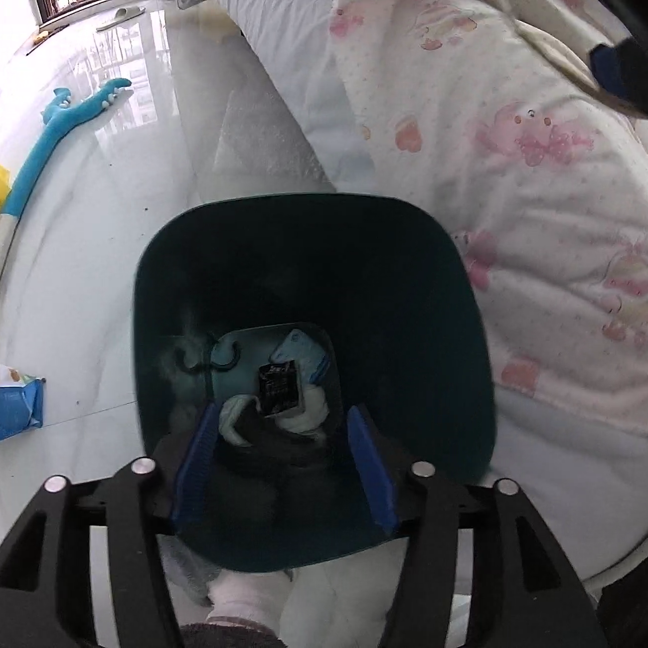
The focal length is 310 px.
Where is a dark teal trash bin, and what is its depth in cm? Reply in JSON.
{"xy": [411, 298], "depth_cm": 25.6}
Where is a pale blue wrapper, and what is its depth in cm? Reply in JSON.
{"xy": [299, 349], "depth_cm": 42.2}
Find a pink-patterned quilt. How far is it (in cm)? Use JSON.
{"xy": [507, 199], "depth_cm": 12.9}
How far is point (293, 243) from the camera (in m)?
0.231
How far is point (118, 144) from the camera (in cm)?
48.9
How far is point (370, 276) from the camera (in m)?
0.287
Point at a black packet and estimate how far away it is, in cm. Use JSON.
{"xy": [278, 387], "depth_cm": 38.8}
